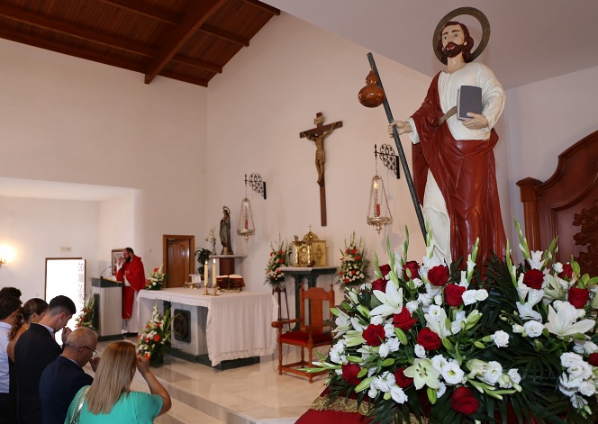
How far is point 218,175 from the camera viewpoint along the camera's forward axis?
1104 centimetres

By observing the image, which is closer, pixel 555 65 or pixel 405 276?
pixel 405 276

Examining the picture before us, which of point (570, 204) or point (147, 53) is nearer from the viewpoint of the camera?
point (570, 204)

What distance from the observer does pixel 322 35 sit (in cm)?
860

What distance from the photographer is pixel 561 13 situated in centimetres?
290

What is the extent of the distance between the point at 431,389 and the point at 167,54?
9.75 metres

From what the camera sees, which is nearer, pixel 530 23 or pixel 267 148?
pixel 530 23

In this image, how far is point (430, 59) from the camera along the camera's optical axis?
3.67 metres

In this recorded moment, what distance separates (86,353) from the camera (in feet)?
8.78

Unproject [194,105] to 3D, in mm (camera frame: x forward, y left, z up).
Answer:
(11438, 2510, 2566)

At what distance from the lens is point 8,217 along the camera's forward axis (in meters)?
10.9

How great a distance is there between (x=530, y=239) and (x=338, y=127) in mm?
4573

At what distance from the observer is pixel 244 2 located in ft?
30.5

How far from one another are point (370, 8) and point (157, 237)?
8597 millimetres

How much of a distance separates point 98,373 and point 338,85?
6.85 metres

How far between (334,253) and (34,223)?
7.54 metres

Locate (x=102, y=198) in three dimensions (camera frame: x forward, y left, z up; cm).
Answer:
(1168, 485, 33)

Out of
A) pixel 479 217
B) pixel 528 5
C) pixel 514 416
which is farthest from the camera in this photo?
pixel 528 5

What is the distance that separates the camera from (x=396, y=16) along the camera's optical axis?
3035mm

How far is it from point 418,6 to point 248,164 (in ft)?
24.4

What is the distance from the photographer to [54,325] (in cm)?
309

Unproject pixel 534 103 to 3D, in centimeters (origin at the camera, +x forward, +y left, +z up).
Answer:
(409, -205, 94)

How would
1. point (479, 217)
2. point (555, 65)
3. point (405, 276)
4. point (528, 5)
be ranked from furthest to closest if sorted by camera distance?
point (555, 65)
point (528, 5)
point (479, 217)
point (405, 276)
